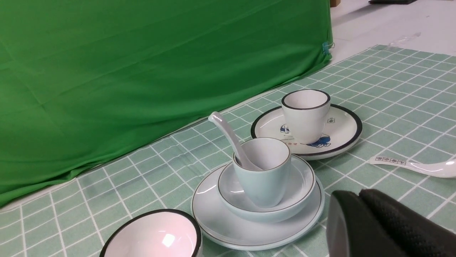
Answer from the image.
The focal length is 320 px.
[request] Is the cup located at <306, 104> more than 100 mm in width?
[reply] nope
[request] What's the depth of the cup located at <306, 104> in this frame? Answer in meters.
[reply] Around 0.546 m.
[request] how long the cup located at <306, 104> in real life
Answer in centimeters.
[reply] Around 9.4 cm, longest side.
